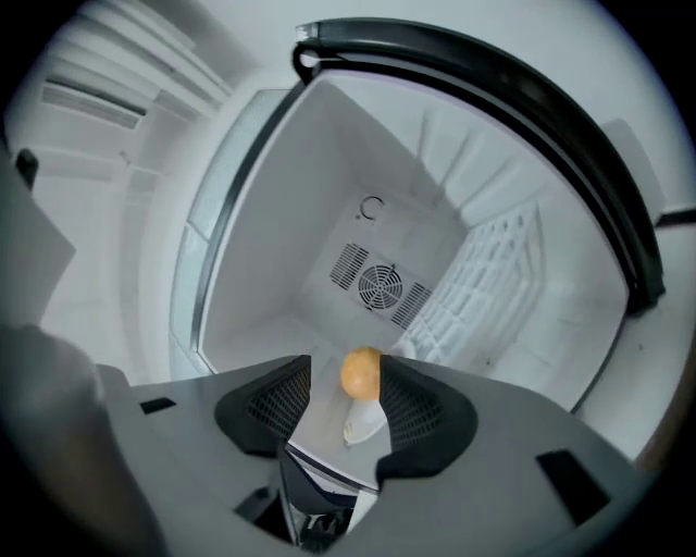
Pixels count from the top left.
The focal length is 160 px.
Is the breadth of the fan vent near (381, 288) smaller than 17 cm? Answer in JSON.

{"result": true}

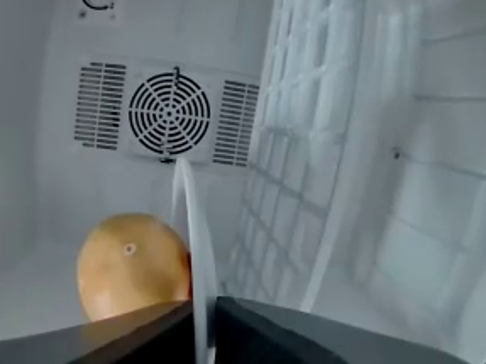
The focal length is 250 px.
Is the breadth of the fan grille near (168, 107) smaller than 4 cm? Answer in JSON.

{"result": false}

